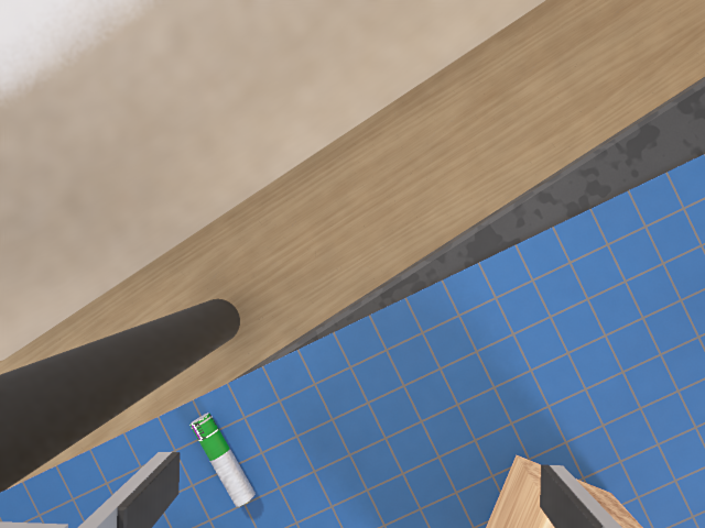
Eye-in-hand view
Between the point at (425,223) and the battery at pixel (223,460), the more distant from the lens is the point at (425,223).
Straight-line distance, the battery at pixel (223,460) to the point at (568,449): 6.3 inches.
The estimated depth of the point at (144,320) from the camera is 47.5 inches.
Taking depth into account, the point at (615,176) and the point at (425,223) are 35.5 inches apart.
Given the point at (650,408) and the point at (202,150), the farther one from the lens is the point at (202,150).
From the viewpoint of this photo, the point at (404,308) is 11.0 inches away.
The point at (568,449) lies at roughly 10.9 inches from the camera.
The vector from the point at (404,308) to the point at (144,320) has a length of 40.7 inches.
